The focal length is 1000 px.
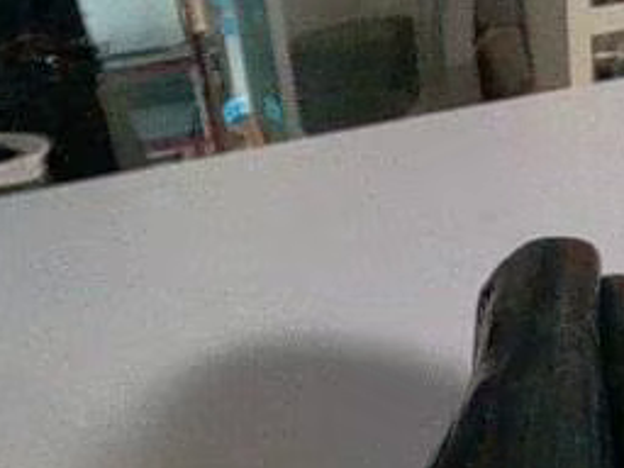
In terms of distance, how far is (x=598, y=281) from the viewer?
0.084 meters

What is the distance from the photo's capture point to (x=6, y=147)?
2.803 ft

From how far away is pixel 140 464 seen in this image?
1.241 ft

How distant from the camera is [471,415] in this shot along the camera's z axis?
7.1 centimetres

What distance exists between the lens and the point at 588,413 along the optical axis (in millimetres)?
66

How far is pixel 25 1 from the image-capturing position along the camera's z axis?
115.0cm

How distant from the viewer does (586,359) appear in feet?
0.235
